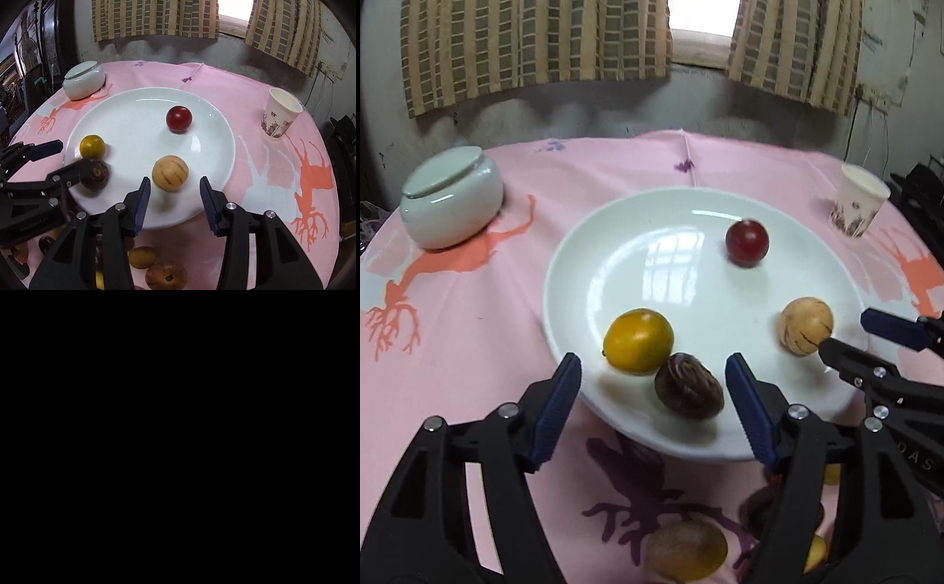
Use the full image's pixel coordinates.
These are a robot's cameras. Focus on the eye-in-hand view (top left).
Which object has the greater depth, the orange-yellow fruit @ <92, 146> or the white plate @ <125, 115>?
white plate
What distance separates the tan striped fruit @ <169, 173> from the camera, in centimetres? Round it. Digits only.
13
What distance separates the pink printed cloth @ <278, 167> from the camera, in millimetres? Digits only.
178
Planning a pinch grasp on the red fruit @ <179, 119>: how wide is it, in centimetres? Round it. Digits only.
4
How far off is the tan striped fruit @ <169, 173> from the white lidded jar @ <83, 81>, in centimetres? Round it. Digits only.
34
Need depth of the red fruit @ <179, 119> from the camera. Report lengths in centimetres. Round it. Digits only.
20
